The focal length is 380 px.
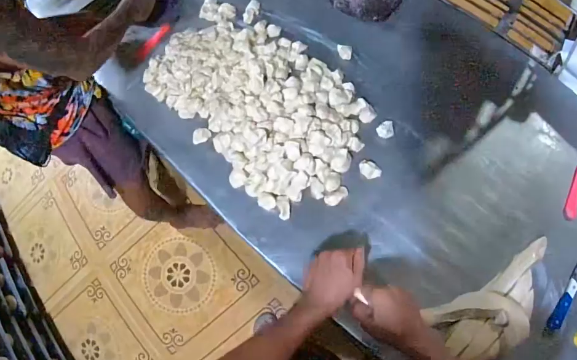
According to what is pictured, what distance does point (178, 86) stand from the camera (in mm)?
831

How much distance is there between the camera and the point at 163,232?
5.114ft

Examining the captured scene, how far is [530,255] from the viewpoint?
64.1cm

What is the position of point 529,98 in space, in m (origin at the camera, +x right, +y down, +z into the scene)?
(0.586, -0.184, 0.764)

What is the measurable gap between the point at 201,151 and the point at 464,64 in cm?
64.0

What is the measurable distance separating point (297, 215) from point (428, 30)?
55.3 centimetres

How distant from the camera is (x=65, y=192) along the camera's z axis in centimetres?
164.8

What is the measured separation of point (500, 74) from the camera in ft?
2.557

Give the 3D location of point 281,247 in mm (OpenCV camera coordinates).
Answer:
(-14, 130, 725)

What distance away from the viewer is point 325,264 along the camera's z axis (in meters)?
0.590

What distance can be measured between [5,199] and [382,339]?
201.2 cm

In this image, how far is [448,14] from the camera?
85.0cm

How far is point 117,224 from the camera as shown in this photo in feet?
5.151

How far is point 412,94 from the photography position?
780mm

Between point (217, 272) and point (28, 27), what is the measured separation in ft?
3.884

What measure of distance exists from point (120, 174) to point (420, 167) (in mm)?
767

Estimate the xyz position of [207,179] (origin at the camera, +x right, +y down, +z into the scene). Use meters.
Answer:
(-0.167, 0.000, 0.771)

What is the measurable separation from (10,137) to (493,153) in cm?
111.6
